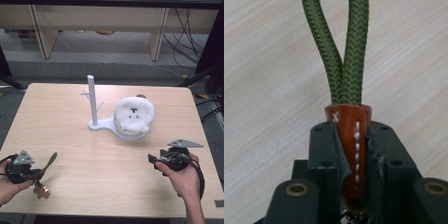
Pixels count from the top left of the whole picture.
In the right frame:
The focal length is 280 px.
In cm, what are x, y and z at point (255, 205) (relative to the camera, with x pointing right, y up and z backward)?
(-4.1, -4.7, -13.8)

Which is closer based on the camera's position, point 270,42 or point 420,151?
point 420,151

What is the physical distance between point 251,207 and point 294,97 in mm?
63

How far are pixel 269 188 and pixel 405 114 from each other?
0.084 meters

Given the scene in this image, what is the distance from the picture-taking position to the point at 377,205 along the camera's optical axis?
0.081 meters

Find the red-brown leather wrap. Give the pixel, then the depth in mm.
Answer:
[348,117], 97 mm

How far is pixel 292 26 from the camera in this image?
0.176 metres

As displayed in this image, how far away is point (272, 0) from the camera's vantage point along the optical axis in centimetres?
18.2

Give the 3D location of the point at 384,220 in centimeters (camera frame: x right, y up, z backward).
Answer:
(1.4, -3.1, -7.9)

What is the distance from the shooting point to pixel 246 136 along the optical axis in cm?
15.0

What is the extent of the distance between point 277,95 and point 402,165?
10.0cm

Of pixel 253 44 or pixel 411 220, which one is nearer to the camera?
pixel 411 220

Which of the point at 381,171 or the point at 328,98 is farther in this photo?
the point at 328,98

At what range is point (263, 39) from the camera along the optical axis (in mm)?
172

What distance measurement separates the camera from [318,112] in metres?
0.156

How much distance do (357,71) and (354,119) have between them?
0.68 inches

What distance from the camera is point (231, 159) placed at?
14.6cm

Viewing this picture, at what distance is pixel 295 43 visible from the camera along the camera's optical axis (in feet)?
0.562
